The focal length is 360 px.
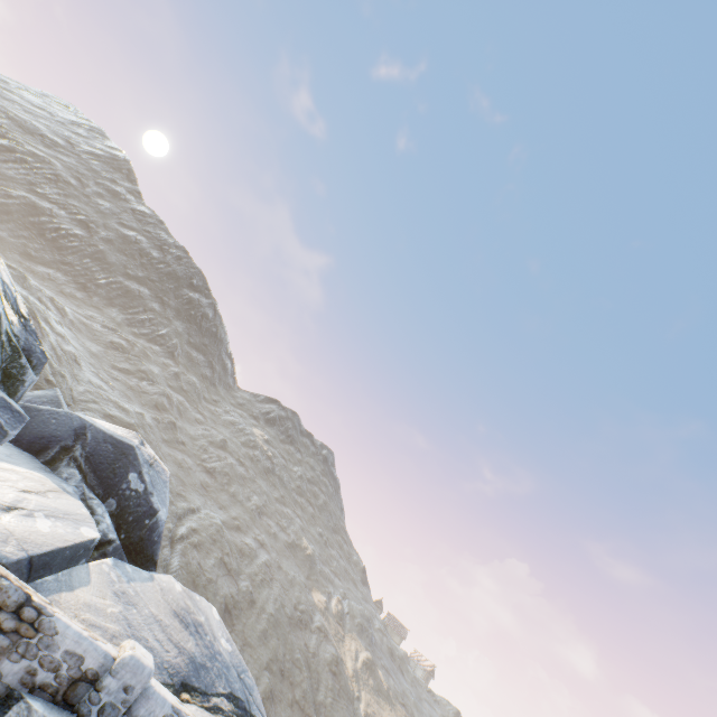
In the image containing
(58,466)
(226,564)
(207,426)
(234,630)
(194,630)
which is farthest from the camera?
(207,426)

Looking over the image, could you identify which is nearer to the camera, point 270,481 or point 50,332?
point 50,332

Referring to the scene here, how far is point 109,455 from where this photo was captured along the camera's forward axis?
14.7m

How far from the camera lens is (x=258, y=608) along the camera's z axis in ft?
115

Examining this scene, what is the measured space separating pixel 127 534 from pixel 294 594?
3933 centimetres

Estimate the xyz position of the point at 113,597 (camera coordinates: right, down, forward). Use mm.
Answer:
(-6684, 6531, 9789)

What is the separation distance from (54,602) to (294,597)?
146 feet

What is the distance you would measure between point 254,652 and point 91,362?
120 feet

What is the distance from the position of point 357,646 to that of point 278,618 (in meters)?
22.0

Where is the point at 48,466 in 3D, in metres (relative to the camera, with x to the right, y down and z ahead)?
(-11.35, 3.96, 13.13)

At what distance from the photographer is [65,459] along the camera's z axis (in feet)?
44.2

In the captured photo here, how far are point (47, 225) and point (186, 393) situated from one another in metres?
36.2

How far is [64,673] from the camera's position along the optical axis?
6070mm

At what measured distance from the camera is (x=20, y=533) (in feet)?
27.6

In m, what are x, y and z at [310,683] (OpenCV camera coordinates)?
(-4.68, 32.00, 35.25)

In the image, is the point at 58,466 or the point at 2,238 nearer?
the point at 58,466

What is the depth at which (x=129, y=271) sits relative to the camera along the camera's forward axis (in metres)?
73.3

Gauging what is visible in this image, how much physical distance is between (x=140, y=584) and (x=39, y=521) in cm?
380

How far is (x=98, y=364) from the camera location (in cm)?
4512

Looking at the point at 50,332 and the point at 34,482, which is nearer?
the point at 34,482

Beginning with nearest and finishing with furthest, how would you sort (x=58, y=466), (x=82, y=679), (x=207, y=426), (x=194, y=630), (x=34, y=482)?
1. (x=82, y=679)
2. (x=34, y=482)
3. (x=194, y=630)
4. (x=58, y=466)
5. (x=207, y=426)

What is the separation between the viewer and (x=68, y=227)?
6456 cm

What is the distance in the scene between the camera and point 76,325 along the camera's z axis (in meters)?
48.4
